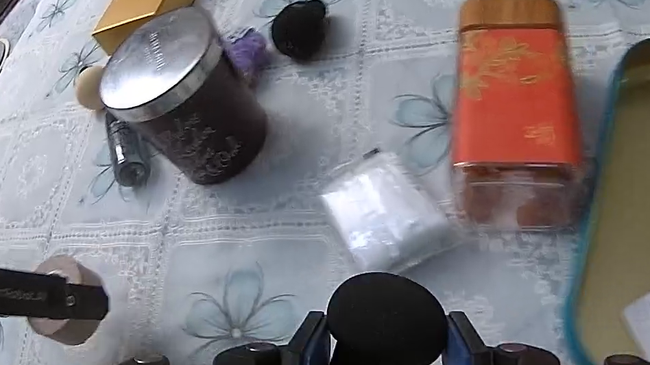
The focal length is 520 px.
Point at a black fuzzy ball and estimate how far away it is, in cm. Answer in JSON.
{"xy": [299, 22], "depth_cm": 34.1}
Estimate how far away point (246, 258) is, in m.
0.296
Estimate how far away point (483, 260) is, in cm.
26.5
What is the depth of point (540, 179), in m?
0.221
